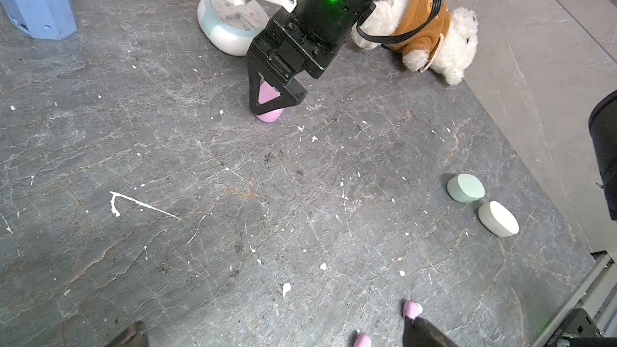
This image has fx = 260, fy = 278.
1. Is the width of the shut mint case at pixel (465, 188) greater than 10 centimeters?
No
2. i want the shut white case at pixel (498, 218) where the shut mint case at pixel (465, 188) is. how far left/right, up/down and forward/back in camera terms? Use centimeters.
5 centimeters to the left, 5 centimeters up, 0 centimeters forward
